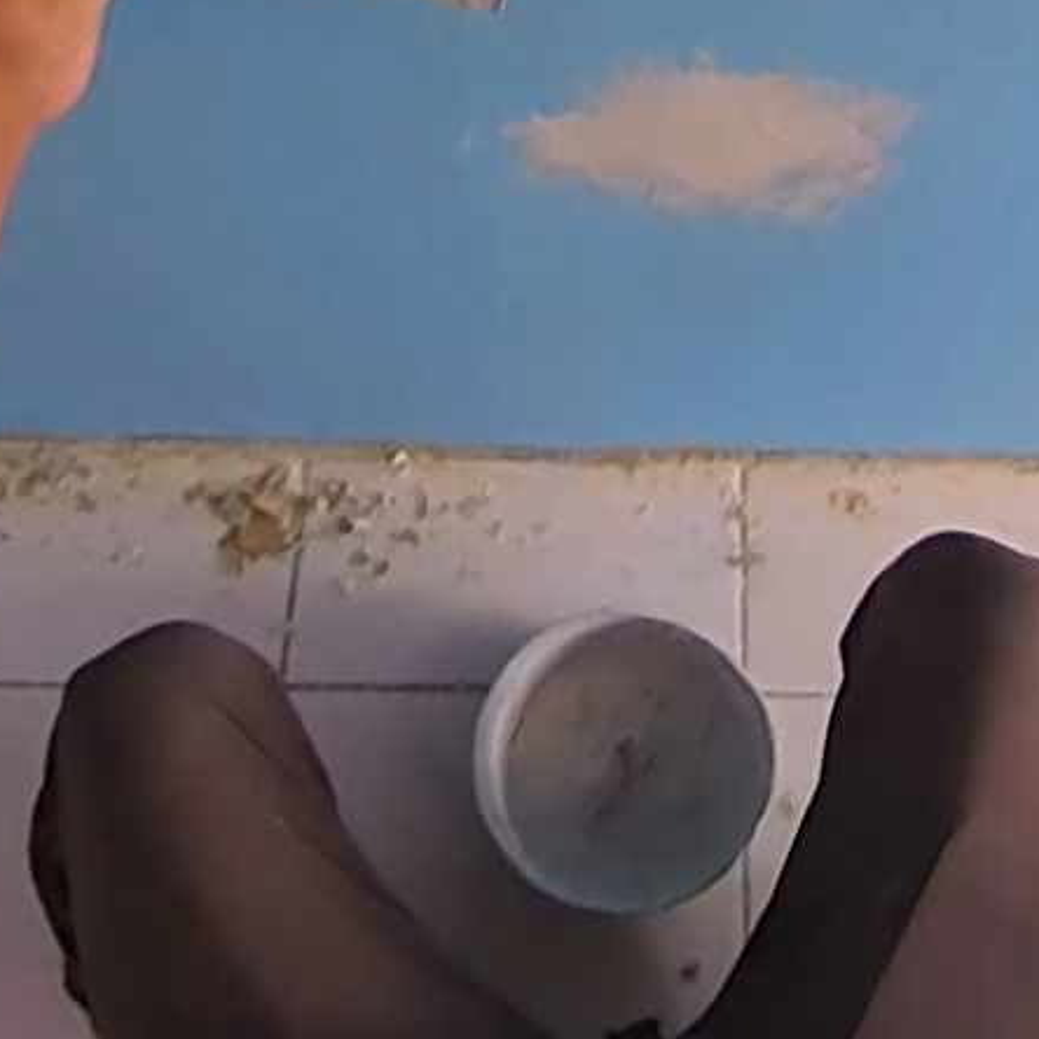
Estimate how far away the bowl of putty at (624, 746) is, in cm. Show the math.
Edges: (473, 764), (775, 764)
True size ≈ 20.2 cm
Apparent size = 775 − 473 = 302 px
Focal length ≈ 1320 px
Distance = focal length × true size ÷ apparent size = 1320 × 20.2 ÷ 302 = 88.3 cm
